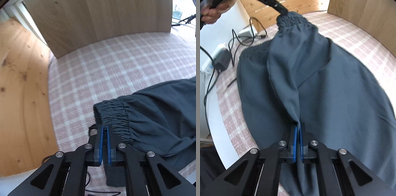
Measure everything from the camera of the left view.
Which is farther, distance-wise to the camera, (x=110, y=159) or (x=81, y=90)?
(x=81, y=90)

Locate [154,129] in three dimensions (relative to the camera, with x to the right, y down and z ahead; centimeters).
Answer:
(10.5, 5.9, 14.5)

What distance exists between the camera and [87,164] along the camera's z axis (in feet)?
0.210

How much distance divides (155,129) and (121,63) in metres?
0.220

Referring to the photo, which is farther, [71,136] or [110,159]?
[71,136]

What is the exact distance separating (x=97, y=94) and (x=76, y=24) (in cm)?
26.5

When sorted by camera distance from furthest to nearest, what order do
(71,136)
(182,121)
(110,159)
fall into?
(71,136) → (182,121) → (110,159)

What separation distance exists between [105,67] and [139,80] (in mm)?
113

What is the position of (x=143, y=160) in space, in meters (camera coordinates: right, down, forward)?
(0.036, 0.051, 0.057)

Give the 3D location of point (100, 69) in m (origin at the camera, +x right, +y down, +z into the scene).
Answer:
(0.008, -0.091, 0.289)

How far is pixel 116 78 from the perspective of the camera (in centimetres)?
26.8

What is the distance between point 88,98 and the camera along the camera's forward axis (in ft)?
0.872

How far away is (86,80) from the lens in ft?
0.937

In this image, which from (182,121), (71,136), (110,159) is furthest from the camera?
(71,136)

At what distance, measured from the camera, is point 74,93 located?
280 mm

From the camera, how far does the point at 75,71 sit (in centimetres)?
30.8

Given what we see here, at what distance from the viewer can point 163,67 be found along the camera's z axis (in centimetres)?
25.1

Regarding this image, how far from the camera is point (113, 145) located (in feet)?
0.259

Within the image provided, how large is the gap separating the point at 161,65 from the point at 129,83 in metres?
0.145

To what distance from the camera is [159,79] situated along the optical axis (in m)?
0.241

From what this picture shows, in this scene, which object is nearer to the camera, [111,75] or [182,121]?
[182,121]

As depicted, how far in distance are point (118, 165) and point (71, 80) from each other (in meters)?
0.281

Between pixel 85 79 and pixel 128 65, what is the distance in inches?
5.67
